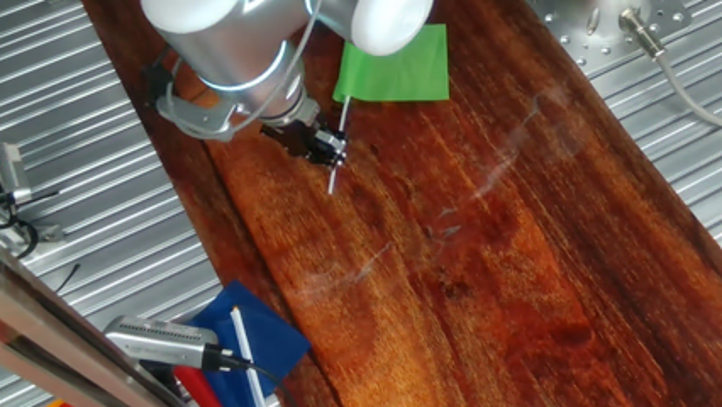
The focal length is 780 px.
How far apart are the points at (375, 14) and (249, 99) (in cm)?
19.6
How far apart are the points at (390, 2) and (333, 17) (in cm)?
6.1
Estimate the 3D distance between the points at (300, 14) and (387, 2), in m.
0.103
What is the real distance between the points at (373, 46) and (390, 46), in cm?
2.0
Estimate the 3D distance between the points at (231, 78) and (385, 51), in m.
0.158
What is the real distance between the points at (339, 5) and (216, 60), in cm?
13.1
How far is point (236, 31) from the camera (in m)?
0.707
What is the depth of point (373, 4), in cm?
67.7
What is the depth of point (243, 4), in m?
0.689
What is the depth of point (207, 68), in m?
0.742
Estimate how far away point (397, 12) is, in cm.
69.1
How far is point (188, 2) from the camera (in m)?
0.650
